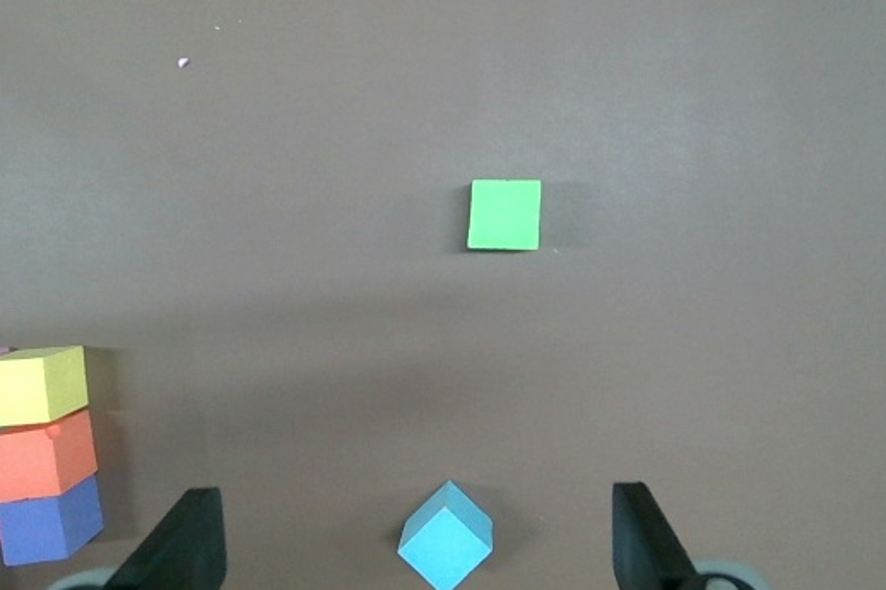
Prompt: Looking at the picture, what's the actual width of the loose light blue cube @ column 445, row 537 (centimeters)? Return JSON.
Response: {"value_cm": 8.1}

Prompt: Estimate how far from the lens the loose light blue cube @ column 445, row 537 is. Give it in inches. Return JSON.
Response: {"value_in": 22.9}

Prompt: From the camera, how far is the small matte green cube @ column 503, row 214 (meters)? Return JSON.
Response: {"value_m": 0.561}

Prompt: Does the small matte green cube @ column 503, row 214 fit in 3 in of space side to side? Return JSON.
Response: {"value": true}

